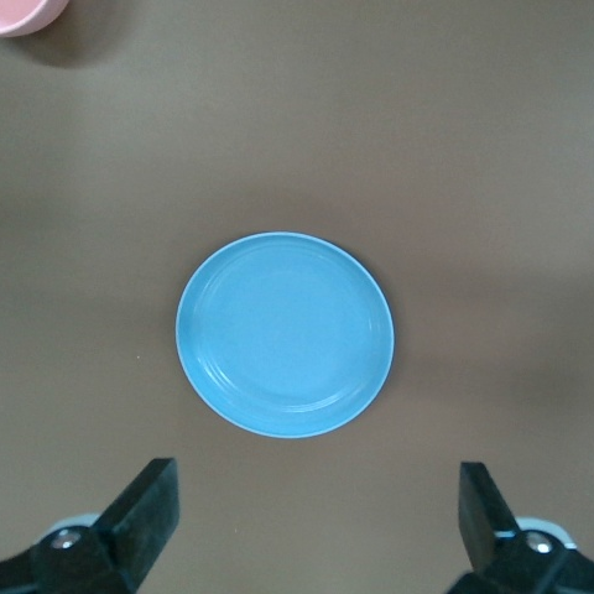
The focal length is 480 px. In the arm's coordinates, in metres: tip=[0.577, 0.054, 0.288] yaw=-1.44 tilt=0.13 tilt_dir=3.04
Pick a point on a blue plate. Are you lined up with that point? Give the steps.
Blue plate: pixel (284, 324)
Going straight down, the gripper lands at: (348, 290)
Gap right in the picture ≈ -0.062 m
Gap up in the picture ≈ -0.033 m
Picture right, in the arm's axes = (cos(yaw), sin(yaw)) = (cos(-1.44), sin(-1.44)) = (0.130, -0.991)
Picture up, in the arm's axes = (-sin(yaw), cos(yaw)) = (0.991, 0.130)
Move = gap right × picture right + gap up × picture up = -0.062 × (0.130, -0.991) + (-0.033) × (0.991, 0.130) = (-0.041, 0.057) m
Target = tip + move = (0.577, 0.054) + (-0.041, 0.057) = (0.536, 0.111) m
Length of the move = √((-0.041)² + 0.057²) = 0.070 m
Lined up (within 0.02 m)? 0.070 ≥ 0.02, so no
